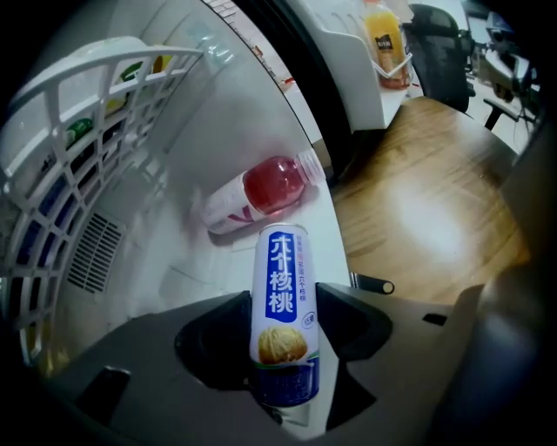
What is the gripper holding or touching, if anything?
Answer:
The gripper is holding a white and blue drink can with a walnut pictured on it.
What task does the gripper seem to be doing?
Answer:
Moving a drink into or out of a fridge
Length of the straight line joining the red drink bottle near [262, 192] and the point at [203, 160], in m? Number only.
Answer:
0.121
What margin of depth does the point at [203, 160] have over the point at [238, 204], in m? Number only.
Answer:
0.024
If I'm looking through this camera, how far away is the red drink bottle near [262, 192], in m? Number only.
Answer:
0.146
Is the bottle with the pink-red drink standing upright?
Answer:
No, it is lying on its side.
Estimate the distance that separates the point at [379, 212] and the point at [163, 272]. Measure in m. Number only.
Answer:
0.317
